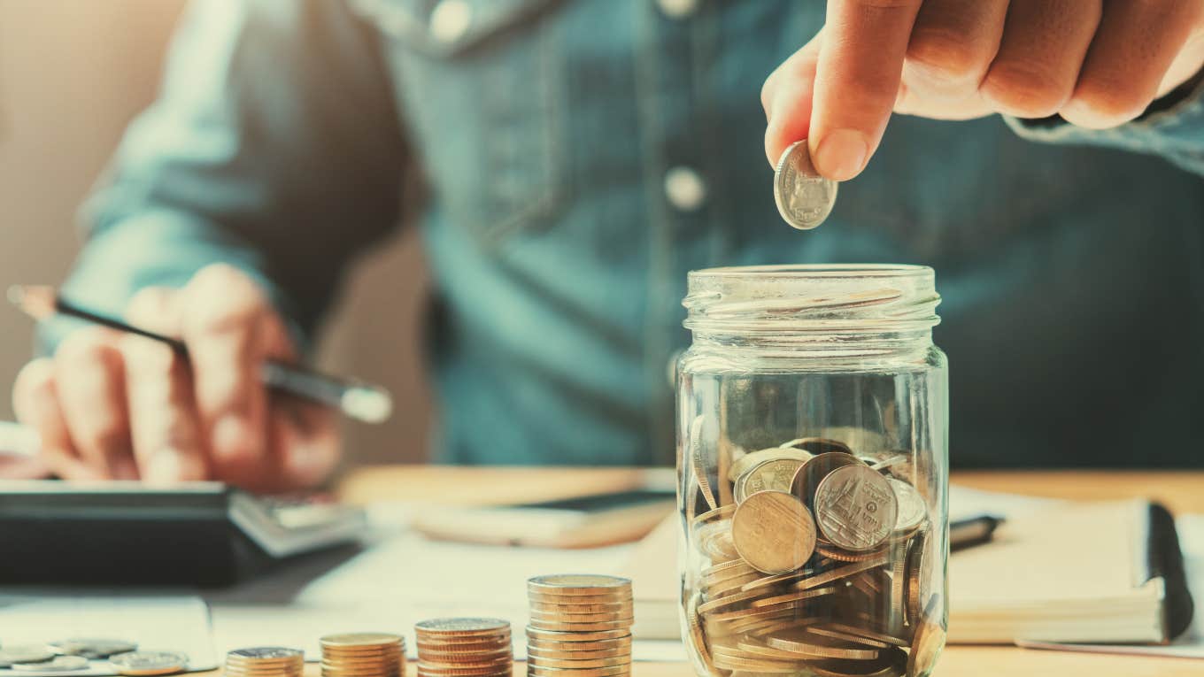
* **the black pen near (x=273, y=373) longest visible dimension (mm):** 161
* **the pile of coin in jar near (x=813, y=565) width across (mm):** 69
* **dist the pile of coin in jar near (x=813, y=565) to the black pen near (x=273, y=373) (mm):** 363
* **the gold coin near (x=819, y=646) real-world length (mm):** 28
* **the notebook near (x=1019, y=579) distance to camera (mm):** 557
